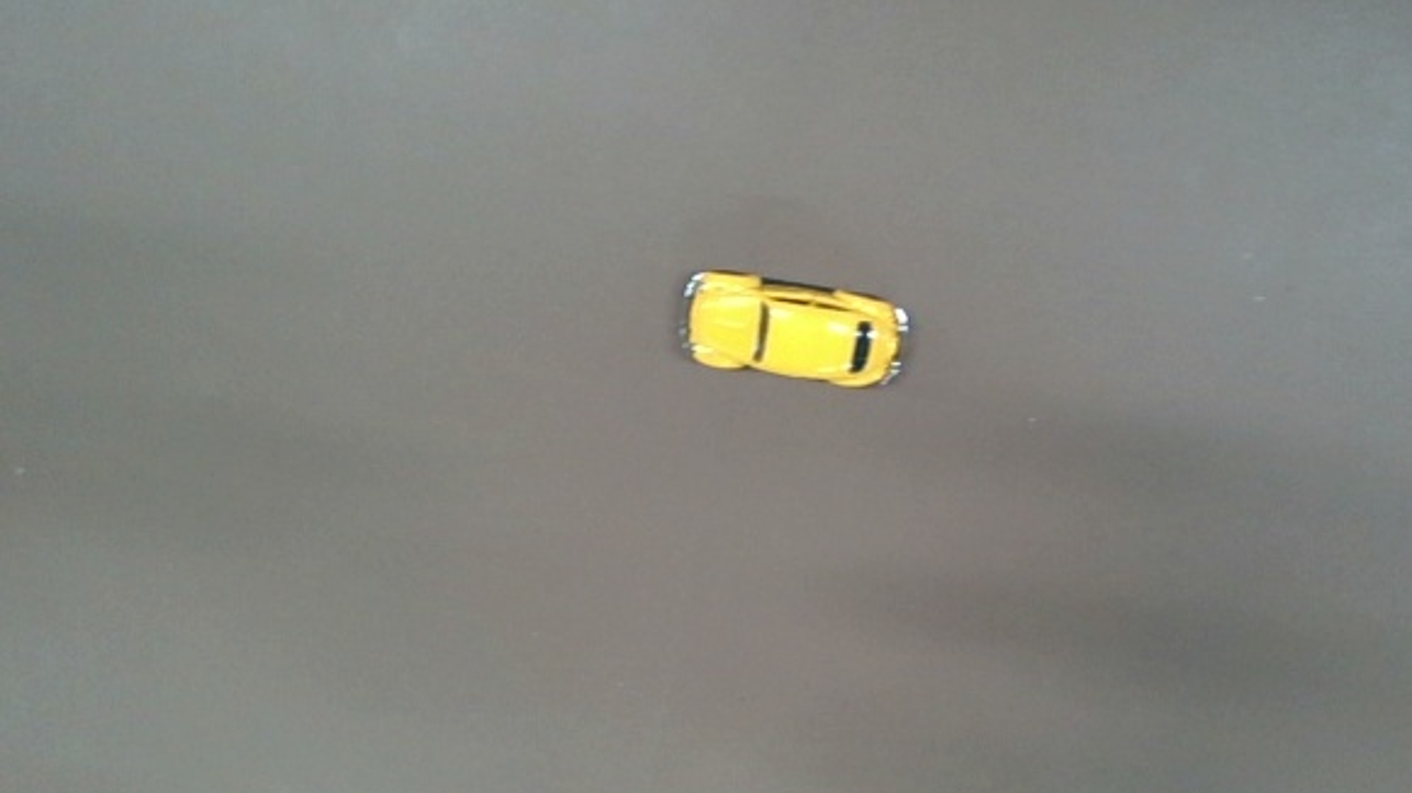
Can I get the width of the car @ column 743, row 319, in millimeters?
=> 46 mm
